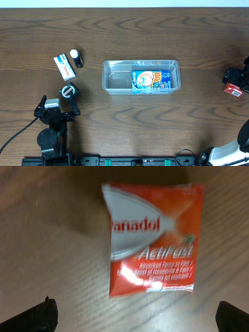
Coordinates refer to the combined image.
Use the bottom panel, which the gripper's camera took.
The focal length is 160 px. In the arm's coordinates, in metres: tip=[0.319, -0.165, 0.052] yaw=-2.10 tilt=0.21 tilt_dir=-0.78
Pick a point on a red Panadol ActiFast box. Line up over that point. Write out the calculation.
Red Panadol ActiFast box: at (150, 240)
Spot straight below the gripper: (134, 291)
Offset right in the picture ≈ 0.010 m
Offset up in the picture ≈ 0.041 m
Picture right, in the arm's axes = (cos(yaw), sin(yaw)) = (cos(-2.10), sin(-2.10)) = (-0.505, -0.863)
Picture up, in the arm's axes = (-sin(yaw), cos(yaw)) = (0.863, -0.505)
Move = offset right × picture right + offset up × picture up = 0.010 × (-0.505, -0.863) + 0.041 × (0.863, -0.505) = (0.030, -0.029) m
New position = tip + move = (0.319, -0.165) + (0.030, -0.029) = (0.349, -0.194) m
Length of the move = √(0.030² + (-0.029)²) = 0.042 m
Lined up before the move (within 0.02 m)? 0.042 ≥ 0.02, so no
